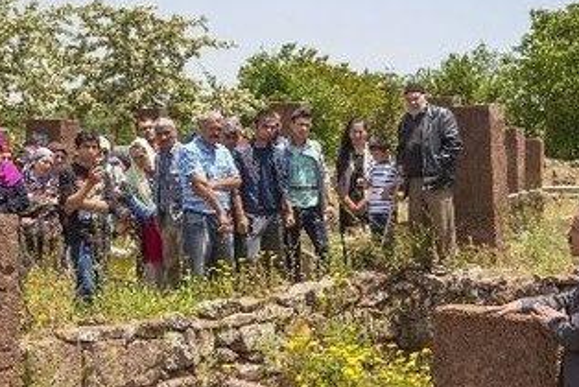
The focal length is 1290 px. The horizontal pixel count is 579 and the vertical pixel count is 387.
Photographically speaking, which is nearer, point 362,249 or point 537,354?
point 537,354

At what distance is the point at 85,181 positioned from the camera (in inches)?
425

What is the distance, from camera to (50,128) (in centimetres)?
1929

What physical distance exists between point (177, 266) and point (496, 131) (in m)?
3.50

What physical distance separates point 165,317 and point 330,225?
9.17m

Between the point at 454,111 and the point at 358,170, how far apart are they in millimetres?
1363

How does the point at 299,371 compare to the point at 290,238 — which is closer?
the point at 299,371

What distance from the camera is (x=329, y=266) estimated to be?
12.3m

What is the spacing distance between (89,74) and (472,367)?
1320 inches

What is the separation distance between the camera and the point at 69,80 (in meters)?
38.1

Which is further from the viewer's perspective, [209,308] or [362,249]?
[362,249]

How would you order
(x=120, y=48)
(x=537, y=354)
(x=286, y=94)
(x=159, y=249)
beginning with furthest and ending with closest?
(x=286, y=94) → (x=120, y=48) → (x=159, y=249) → (x=537, y=354)

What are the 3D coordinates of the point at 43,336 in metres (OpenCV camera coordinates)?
(-1.71, 0.99, 9.03)

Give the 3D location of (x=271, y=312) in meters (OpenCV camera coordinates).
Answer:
(-0.15, 0.99, 10.82)

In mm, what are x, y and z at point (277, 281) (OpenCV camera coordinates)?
(-104, 762, 11274)

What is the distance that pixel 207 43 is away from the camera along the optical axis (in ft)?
133

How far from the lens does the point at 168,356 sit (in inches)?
394

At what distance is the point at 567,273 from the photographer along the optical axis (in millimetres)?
11211

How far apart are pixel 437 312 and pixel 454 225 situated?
5.88 m

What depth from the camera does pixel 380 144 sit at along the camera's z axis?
14.2m

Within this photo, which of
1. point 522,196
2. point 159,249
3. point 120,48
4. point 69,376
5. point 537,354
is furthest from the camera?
point 120,48

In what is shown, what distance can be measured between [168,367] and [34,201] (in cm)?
199

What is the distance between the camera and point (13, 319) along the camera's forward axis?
554 centimetres
